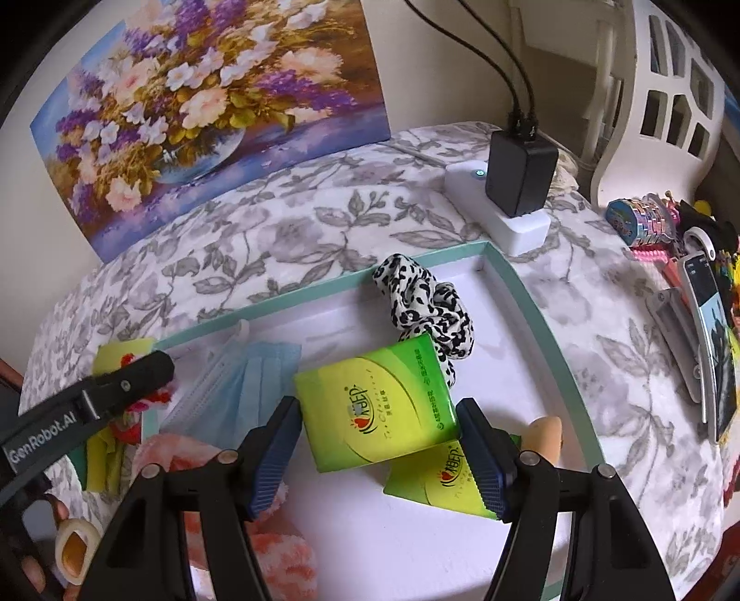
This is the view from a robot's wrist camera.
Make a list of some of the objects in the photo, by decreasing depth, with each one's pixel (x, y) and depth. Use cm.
1. white power strip: [465, 181]; 24.0 cm
2. black power adapter: [521, 171]; 16.3 cm
3. blue face mask: [239, 389]; 15.1 cm
4. black and white scrunchie: [420, 304]; 14.0 cm
5. white shallow box: [369, 544]; 13.1 cm

